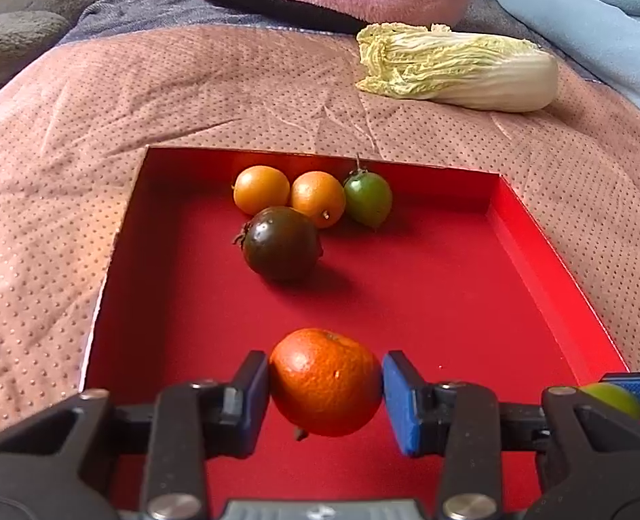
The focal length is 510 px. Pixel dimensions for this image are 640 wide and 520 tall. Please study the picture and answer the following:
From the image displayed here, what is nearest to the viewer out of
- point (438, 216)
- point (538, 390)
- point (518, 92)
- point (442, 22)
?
point (538, 390)

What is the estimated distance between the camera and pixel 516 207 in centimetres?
31.2

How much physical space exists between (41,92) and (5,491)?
40.2 cm

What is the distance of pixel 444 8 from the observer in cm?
52.4

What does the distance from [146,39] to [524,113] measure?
1.301ft

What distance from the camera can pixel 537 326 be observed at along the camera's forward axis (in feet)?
0.89

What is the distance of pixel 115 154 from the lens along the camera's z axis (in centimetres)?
31.8

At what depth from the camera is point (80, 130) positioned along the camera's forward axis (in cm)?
32.8

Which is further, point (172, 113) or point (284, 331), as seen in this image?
point (172, 113)

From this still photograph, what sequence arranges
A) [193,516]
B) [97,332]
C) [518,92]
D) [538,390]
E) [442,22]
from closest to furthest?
[193,516], [97,332], [538,390], [518,92], [442,22]

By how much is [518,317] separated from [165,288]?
196mm

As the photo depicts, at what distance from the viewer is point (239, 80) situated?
0.43 m

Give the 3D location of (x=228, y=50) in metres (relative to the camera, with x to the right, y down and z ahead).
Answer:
(-0.089, -0.202, 0.453)

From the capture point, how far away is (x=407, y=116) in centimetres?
42.1

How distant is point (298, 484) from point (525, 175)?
12.07 inches

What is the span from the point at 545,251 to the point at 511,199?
0.170 feet

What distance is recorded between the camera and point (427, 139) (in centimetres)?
40.7

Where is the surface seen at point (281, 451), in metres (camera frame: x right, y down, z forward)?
(-0.016, 0.078, 0.196)

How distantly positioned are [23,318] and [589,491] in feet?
0.76

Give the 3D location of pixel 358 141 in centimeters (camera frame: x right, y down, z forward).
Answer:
(2.9, -9.2, 38.4)

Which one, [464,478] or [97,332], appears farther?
[97,332]

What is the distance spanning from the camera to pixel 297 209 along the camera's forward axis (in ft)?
0.95

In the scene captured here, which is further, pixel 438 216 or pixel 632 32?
pixel 632 32
